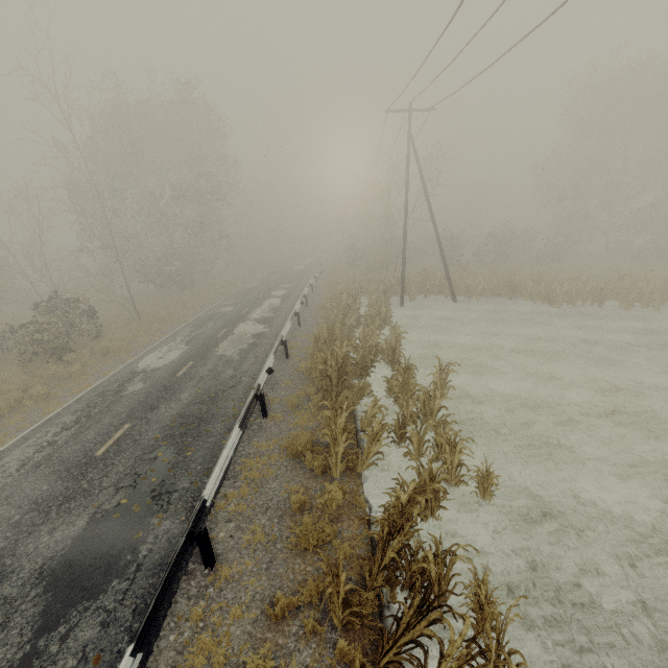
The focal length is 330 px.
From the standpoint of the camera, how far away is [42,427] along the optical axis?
11273 mm

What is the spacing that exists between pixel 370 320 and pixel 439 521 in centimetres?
1143

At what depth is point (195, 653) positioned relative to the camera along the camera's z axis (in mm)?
5004

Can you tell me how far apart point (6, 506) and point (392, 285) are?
23.6 meters

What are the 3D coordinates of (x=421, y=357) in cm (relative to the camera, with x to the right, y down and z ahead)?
(418, 112, 1600)

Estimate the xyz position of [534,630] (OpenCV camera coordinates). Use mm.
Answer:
(3245, 4796, 5395)

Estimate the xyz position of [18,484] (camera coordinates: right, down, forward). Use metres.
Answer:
(-8.04, 3.84, 8.50)

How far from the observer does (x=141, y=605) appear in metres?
5.55

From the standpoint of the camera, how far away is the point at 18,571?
244 inches

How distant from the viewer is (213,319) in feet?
74.9

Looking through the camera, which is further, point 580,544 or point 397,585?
point 580,544

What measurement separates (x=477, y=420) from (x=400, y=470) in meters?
3.59

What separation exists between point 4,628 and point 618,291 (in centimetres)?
2753

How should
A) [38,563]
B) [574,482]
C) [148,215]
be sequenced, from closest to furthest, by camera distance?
[38,563] < [574,482] < [148,215]

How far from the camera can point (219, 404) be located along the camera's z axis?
11.7 meters

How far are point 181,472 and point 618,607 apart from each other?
923 cm

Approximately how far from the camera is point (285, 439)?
9.66 meters

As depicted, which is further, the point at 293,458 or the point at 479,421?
the point at 479,421

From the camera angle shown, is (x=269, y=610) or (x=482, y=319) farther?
(x=482, y=319)

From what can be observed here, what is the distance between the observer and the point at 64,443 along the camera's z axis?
33.2 ft

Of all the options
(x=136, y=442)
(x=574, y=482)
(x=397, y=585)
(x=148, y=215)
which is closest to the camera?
(x=397, y=585)

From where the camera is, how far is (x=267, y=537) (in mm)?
6793
